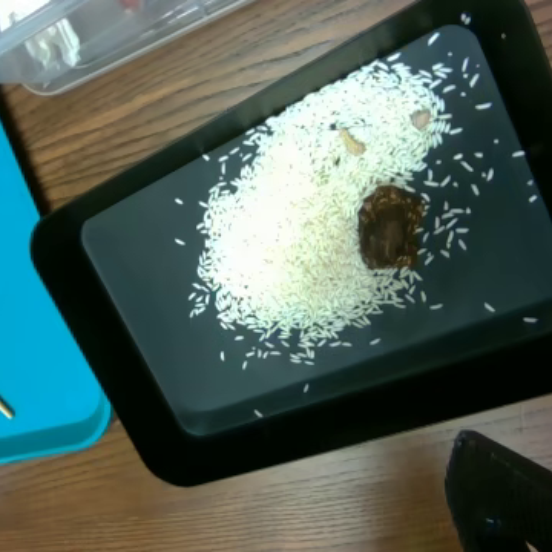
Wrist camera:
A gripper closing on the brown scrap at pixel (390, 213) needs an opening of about 2.9 cm.
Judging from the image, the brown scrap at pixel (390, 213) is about 4.3 cm long.
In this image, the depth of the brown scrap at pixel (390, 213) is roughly 25.8 cm.
